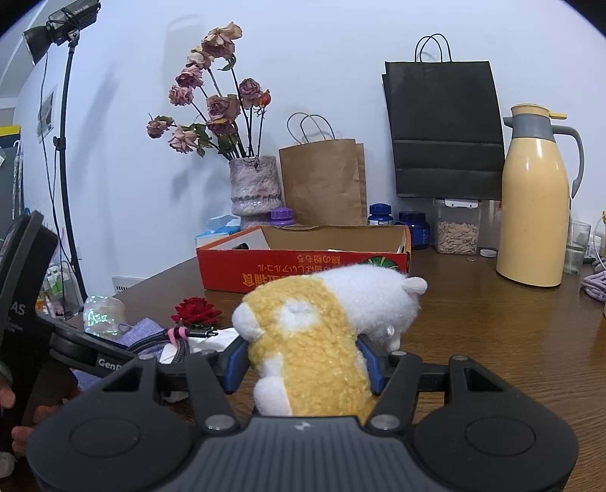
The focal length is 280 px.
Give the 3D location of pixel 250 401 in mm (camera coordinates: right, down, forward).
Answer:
(-43, 102, 204)

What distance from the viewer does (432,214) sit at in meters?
0.633

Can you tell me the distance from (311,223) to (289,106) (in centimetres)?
33.7

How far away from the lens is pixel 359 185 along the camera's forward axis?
635 millimetres

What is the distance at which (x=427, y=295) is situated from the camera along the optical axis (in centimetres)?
37.6

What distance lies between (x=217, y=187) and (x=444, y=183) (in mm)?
651

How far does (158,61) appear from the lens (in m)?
0.737

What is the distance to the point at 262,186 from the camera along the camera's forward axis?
658 mm

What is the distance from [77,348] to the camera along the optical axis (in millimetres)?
135

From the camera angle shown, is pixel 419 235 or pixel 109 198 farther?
pixel 109 198

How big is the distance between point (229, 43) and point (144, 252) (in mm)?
887

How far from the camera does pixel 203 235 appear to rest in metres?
0.701

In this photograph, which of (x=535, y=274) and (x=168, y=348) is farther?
(x=535, y=274)

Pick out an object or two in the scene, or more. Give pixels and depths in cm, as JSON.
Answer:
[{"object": "tabletop", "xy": [492, 340], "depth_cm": 24.6}, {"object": "yellow-and-white plush toy", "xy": [322, 325], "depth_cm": 11.9}]

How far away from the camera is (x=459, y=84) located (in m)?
0.434

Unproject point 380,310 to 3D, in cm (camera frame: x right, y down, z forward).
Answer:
(3.9, 1.9, 14.2)

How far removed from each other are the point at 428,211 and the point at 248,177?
451mm

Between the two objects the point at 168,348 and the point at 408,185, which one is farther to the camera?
the point at 408,185
